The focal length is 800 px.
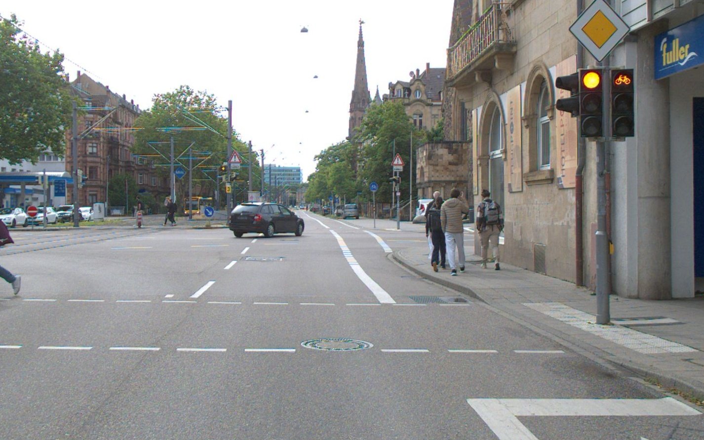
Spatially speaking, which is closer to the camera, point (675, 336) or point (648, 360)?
point (648, 360)

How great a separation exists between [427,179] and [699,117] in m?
60.0

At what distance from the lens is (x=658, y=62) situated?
1222cm

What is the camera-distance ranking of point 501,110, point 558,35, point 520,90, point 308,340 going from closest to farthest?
point 308,340
point 558,35
point 520,90
point 501,110

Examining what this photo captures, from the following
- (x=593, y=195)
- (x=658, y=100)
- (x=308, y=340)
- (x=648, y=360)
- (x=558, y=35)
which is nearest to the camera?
(x=648, y=360)

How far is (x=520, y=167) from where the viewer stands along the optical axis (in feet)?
57.7

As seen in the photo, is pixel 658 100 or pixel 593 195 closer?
pixel 658 100

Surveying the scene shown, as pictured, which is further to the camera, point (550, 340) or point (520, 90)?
point (520, 90)

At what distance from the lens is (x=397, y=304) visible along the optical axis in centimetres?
1224

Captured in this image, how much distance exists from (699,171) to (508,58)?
6325 mm

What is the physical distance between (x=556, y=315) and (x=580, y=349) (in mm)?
2465

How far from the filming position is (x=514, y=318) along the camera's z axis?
10.7 m

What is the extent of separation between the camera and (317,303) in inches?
477

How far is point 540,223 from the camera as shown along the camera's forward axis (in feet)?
53.4

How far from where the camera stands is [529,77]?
16.6 m

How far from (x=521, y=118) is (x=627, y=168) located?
5056 millimetres

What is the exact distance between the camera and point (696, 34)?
435 inches

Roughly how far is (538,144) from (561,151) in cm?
201

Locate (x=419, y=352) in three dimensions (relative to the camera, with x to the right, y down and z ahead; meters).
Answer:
(0.67, 1.27, 8.11)

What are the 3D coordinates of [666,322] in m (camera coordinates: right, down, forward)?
(3.91, 1.21, 10.15)

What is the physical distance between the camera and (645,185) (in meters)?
12.4

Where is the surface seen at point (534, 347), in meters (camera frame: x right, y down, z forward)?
(1.92, 1.28, 8.55)

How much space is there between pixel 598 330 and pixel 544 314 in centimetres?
130
